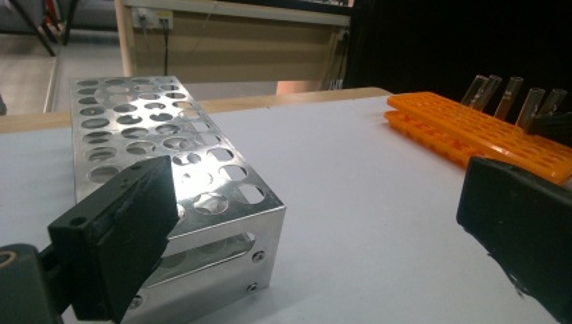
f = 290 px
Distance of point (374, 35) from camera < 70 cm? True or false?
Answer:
False
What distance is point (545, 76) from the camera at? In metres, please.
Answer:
Roughly 0.952 m.
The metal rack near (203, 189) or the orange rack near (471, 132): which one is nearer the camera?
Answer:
That would be the metal rack.
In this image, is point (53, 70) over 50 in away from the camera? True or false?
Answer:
True
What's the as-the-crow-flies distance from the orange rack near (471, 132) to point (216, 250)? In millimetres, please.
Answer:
Around 379 mm, point to point.
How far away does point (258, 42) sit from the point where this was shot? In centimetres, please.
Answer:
Somewhere near 166.6 cm.
